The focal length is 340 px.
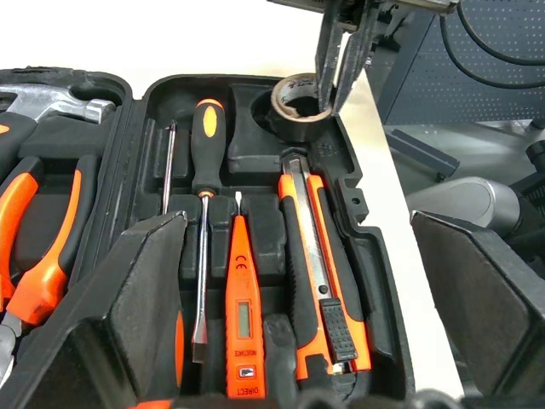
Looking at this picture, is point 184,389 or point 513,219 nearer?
point 184,389

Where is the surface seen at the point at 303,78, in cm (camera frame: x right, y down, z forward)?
(2.3, -9.3, 24.6)

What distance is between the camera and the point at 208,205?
0.197 meters

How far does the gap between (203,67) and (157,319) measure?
254 mm

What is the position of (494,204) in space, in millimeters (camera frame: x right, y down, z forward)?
(266, -1, 397)

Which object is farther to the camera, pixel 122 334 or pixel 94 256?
pixel 94 256

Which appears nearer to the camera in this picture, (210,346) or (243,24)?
(210,346)

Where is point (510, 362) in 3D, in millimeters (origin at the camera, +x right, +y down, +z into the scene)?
(46, 30, 63)

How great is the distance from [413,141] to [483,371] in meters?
1.377

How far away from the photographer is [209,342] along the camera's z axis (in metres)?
0.160

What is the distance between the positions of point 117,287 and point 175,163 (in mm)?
165

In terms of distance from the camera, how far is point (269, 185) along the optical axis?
228 mm

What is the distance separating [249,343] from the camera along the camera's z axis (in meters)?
0.157

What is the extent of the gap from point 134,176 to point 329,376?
5.90 inches

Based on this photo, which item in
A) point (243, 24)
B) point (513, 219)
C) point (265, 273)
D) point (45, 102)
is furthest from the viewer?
point (513, 219)

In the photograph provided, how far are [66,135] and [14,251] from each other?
81 mm

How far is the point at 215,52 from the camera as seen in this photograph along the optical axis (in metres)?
0.300

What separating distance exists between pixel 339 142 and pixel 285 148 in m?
0.038

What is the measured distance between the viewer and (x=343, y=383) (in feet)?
0.524

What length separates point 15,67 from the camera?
23.4 cm

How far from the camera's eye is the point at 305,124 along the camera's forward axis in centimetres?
22.5

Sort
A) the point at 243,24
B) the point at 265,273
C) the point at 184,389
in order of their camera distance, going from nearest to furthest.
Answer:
the point at 184,389
the point at 265,273
the point at 243,24

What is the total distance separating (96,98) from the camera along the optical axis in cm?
24.7
